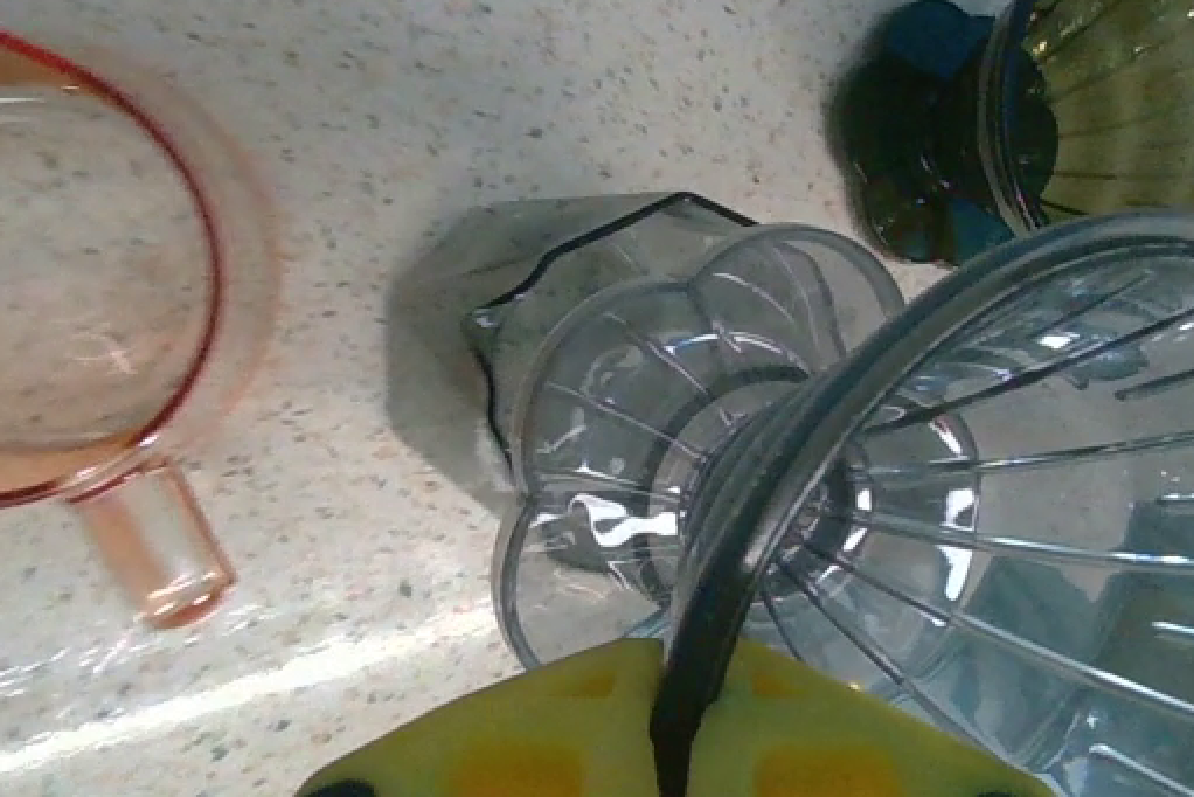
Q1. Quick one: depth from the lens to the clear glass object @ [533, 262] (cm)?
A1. 26.9 centimetres, roughly.

